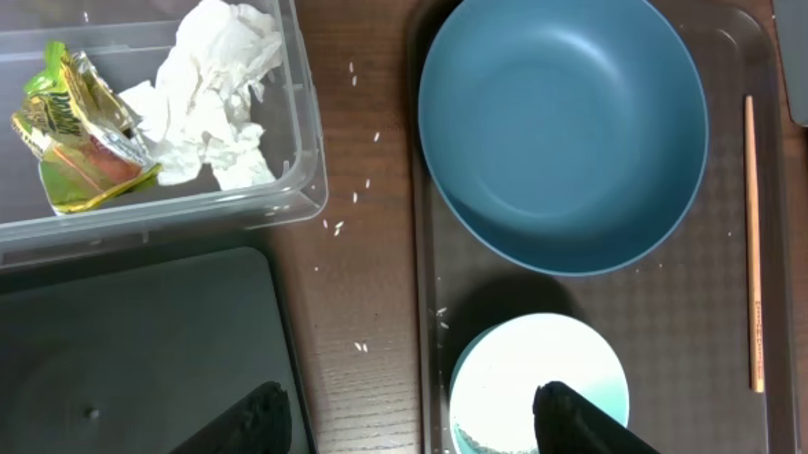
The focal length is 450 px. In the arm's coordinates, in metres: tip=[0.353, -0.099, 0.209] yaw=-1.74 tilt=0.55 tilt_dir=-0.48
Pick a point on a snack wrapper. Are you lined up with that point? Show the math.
Snack wrapper: at (73, 124)
Going straight down, the gripper lands at: (349, 315)
Gap right in the picture ≈ -0.162 m
Gap up in the picture ≈ 0.113 m
Picture right, in the arm's axes = (cos(yaw), sin(yaw)) = (cos(-1.74), sin(-1.74)) = (-0.168, -0.986)
Picture up, in the arm's axes = (-sin(yaw), cos(yaw)) = (0.986, -0.168)
Move = gap right × picture right + gap up × picture up = -0.162 × (-0.168, -0.986) + 0.113 × (0.986, -0.168) = (0.139, 0.141) m
Goal = tip + move = (0.353, -0.099) + (0.139, 0.141) = (0.492, 0.042) m
Distance to move = √(0.139² + 0.141²) = 0.198 m
Lined up (within 0.02 m)? 0.198 ≥ 0.02, so no
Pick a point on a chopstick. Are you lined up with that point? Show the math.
Chopstick: at (753, 215)
Going straight down, the gripper lands at: (349, 315)
Gap right in the picture ≈ 0.324 m
Gap up in the picture ≈ 0.081 m
Picture right, in the arm's axes = (cos(yaw), sin(yaw)) = (cos(-1.74), sin(-1.74)) = (-0.168, -0.986)
Picture up, in the arm's axes = (-sin(yaw), cos(yaw)) = (0.986, -0.168)
Move = gap right × picture right + gap up × picture up = 0.324 × (-0.168, -0.986) + 0.081 × (0.986, -0.168) = (0.025, -0.333) m
Goal = tip + move = (0.353, -0.099) + (0.025, -0.333) = (0.378, -0.432) m
Distance to move = √(0.025² + (-0.333)²) = 0.334 m
Lined up (within 0.02 m)? 0.334 ≥ 0.02, so no
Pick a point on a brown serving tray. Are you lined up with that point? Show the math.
Brown serving tray: at (664, 307)
Going straight down, the gripper lands at: (349, 315)
Gap right in the picture ≈ 0.242 m
Gap up in the picture ≈ 0.006 m
Picture right, in the arm's axes = (cos(yaw), sin(yaw)) = (cos(-1.74), sin(-1.74)) = (-0.168, -0.986)
Picture up, in the arm's axes = (-sin(yaw), cos(yaw)) = (0.986, -0.168)
Move = gap right × picture right + gap up × picture up = 0.242 × (-0.168, -0.986) + 0.006 × (0.986, -0.168) = (-0.035, -0.240) m
Goal = tip + move = (0.353, -0.099) + (-0.035, -0.240) = (0.318, -0.339) m
Distance to move = √((-0.035)² + (-0.240)²) = 0.243 m
Lined up (within 0.02 m)? 0.243 ≥ 0.02, so no
